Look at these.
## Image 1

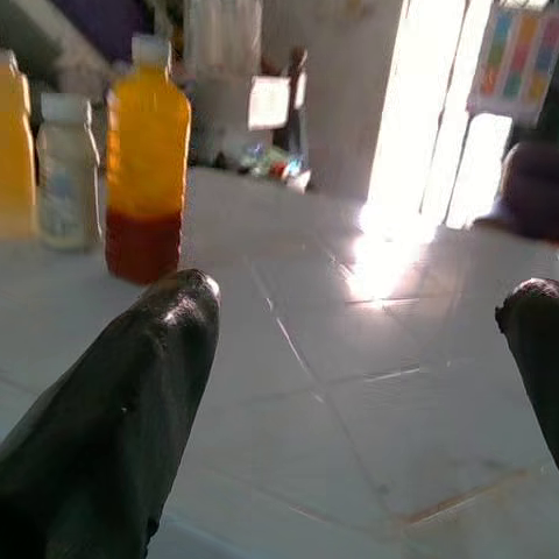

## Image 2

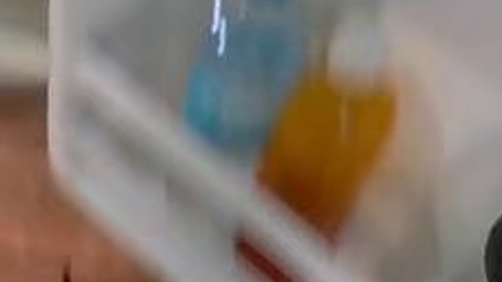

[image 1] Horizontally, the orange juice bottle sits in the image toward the left.
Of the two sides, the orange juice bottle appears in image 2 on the right.
